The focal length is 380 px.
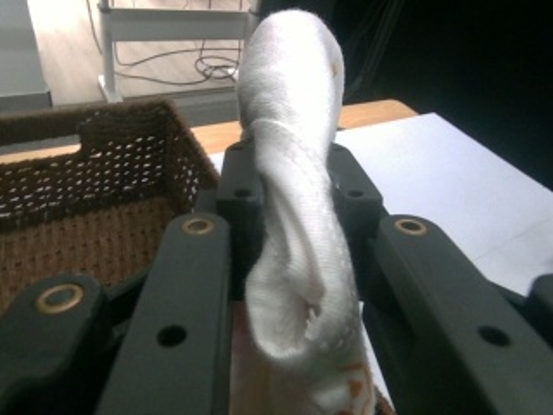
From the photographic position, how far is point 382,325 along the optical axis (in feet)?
0.265

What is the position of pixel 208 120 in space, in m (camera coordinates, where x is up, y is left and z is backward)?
(0.448, 0.352, -1.912)

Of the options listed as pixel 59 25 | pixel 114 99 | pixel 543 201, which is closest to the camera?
pixel 543 201

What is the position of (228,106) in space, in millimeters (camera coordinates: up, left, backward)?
(561, 266, -2070)

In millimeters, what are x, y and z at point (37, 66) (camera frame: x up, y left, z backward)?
(584, 991, -1492)

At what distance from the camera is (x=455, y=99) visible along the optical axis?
4.191ft

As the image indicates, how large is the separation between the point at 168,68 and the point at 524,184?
6.767 feet

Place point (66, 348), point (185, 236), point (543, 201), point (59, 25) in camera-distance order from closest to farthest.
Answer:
1. point (66, 348)
2. point (185, 236)
3. point (543, 201)
4. point (59, 25)

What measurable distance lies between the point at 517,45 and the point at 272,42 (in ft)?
4.068

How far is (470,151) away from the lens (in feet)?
2.374

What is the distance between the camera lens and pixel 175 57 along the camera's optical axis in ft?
7.745

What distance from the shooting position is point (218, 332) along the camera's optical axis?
54 mm

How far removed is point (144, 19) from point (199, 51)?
34.42 inches

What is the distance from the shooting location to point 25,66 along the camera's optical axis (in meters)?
1.465

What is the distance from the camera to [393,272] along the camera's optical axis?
2.91 inches

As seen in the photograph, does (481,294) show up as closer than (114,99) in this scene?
Yes

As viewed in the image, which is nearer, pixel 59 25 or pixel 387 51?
pixel 387 51

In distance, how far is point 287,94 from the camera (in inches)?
4.14

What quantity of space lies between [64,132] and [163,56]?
2.247 m

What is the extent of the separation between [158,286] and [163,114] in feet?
1.162

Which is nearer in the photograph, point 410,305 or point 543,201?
point 410,305

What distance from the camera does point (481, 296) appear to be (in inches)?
2.45

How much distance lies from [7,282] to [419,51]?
151.3cm
